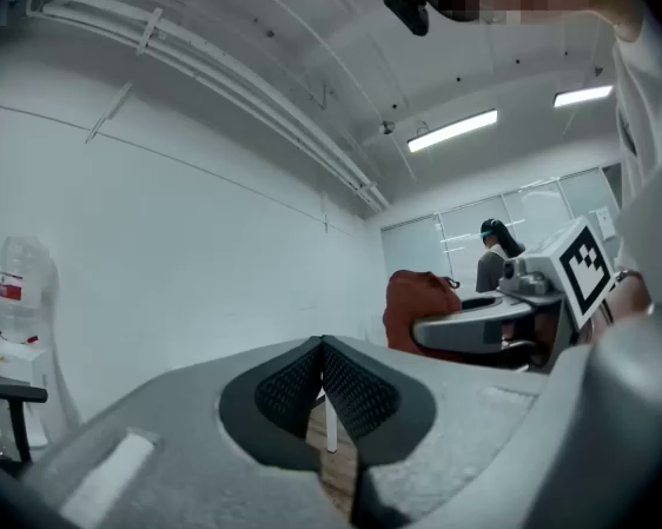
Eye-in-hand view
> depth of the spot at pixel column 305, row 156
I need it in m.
Roughly 2.400 m.
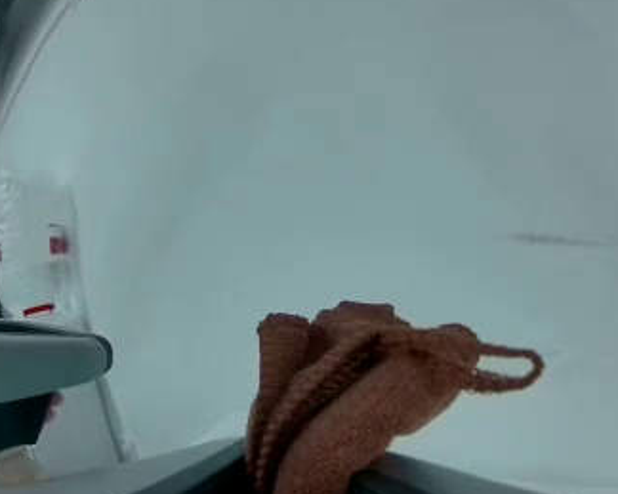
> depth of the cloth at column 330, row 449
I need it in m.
Roughly 0.062 m.
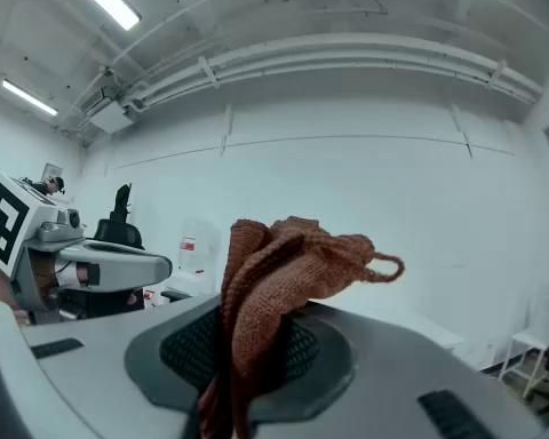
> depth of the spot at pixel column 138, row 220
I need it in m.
Roughly 1.798 m.
